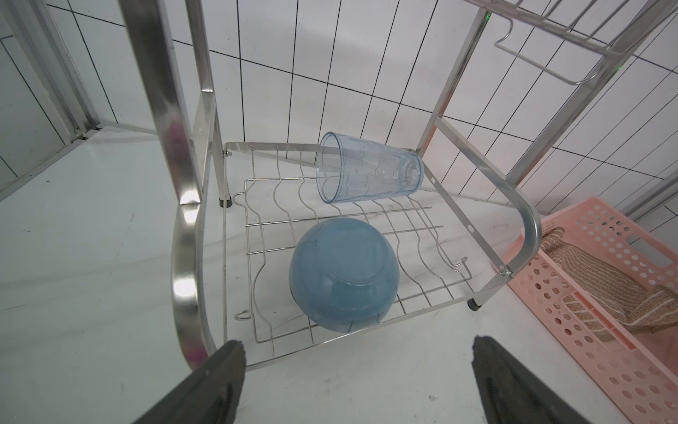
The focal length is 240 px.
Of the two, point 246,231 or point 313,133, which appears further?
point 313,133

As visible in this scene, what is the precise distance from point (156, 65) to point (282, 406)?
244 mm

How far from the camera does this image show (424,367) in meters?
0.261

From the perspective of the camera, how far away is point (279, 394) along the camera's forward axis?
214 millimetres

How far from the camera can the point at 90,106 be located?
1.266 ft

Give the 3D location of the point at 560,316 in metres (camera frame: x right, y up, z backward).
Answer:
(0.288, -0.131, -0.318)

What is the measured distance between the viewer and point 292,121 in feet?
1.396

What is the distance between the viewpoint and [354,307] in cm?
19.7

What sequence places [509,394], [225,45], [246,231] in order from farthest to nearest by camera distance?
[225,45], [246,231], [509,394]

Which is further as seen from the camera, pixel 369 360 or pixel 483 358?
pixel 369 360

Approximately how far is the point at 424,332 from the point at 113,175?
1.478 ft

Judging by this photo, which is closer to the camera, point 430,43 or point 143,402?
point 143,402

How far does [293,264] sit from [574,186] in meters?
0.706

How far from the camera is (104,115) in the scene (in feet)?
1.311

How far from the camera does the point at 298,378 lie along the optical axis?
22.5cm

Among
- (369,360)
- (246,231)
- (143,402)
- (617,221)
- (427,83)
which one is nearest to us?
(143,402)

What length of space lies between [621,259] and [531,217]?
1.248ft

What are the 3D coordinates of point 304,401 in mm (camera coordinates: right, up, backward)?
(-38, -161, -215)

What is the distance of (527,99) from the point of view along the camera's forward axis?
17.27 inches

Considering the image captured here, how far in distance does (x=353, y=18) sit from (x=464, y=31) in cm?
17.1

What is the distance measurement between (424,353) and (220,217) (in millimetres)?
300

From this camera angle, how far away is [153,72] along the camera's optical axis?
9.6 centimetres

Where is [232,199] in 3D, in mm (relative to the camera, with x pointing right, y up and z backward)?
(-164, 16, -343)
